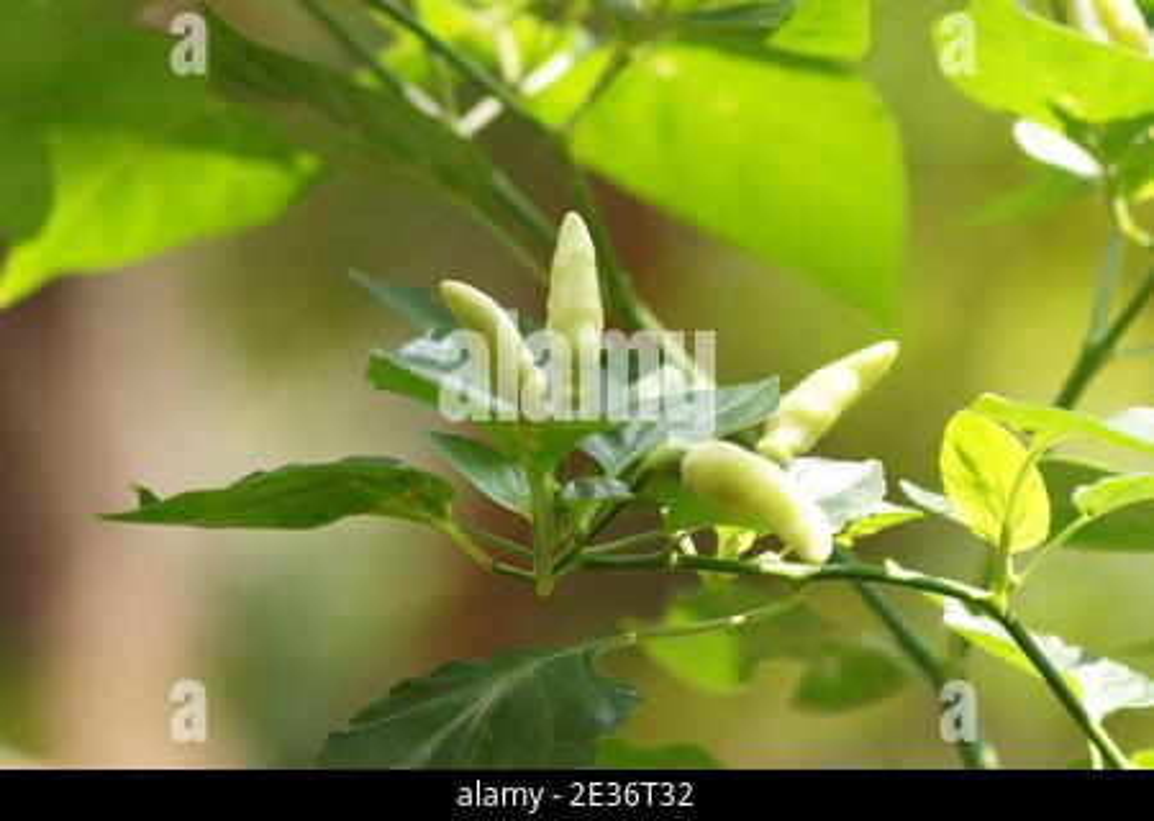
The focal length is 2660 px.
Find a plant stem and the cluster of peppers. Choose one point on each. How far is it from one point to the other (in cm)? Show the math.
Plant stem: at (898, 581), depth ≈ 36.9 cm
Cluster of peppers: at (698, 460), depth ≈ 36.0 cm
Offset in the image plane ≈ 3.3 cm
Depth offset = 36.9 − 36.0 = 0.9 cm
Distance = √(offset in the image plane² + depth offset²) = √(3.3² + 0.9²) = 3.4 cm
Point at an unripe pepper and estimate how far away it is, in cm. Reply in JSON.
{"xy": [757, 496], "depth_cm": 35.7}
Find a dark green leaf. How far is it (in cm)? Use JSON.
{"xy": [303, 499], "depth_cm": 36.9}
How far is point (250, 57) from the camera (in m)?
0.47
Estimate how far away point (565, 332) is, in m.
0.37
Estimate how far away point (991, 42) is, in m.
0.43
